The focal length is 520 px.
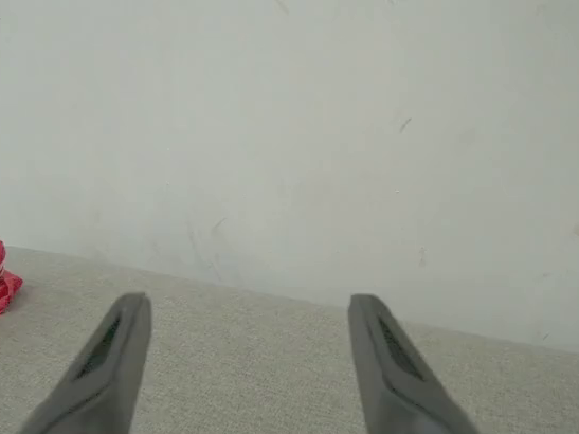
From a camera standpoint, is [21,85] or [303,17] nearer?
[303,17]

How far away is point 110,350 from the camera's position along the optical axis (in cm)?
8.9

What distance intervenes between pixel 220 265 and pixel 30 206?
0.971 feet

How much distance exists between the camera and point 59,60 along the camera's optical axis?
1.907 ft

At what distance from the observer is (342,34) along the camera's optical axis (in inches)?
18.15

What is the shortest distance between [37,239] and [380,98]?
20.38 inches

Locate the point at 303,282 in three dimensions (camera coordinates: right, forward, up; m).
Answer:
(0.013, 0.576, -0.072)

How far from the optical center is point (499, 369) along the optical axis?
0.340 metres

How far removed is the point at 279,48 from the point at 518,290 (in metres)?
0.311

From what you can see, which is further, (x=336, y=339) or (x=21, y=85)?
(x=21, y=85)

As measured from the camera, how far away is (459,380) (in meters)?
0.326

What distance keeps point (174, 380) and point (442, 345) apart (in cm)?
18.6

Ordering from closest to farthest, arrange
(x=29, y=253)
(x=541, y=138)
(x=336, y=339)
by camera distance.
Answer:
1. (x=336, y=339)
2. (x=541, y=138)
3. (x=29, y=253)

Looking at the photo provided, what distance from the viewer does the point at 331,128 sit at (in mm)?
497

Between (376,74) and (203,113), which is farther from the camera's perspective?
(203,113)

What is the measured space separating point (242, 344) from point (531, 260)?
0.278m

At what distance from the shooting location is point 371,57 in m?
0.459

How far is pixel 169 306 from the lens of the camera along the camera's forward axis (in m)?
0.410

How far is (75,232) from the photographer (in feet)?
2.234

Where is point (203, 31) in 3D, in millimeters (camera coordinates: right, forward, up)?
(-84, 505, 178)

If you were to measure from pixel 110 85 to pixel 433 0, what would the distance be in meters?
0.342

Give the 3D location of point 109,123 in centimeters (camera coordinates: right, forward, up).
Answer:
(-20.8, 59.0, 10.7)

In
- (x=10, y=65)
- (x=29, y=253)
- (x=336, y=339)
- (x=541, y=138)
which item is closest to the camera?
(x=336, y=339)
